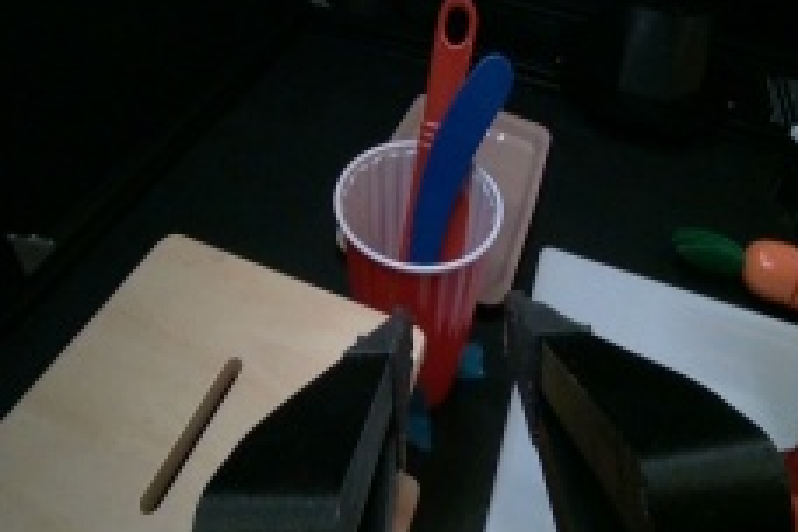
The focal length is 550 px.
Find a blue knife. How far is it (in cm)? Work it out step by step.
Position in the image: (449, 155)
Edge pixels: (433, 147), (472, 164)
Size in pixels = √((472 − 433)² + (164 − 147)²) = 43 px
Physical size ≈ 2.5 cm
Depth = focal length × physical size ÷ size in pixels = 550 × 2.5 ÷ 43 = 32.0 cm
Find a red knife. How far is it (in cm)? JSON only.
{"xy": [449, 50], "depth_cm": 34.1}
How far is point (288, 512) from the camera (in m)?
0.071
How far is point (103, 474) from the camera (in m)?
0.209
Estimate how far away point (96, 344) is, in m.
0.243
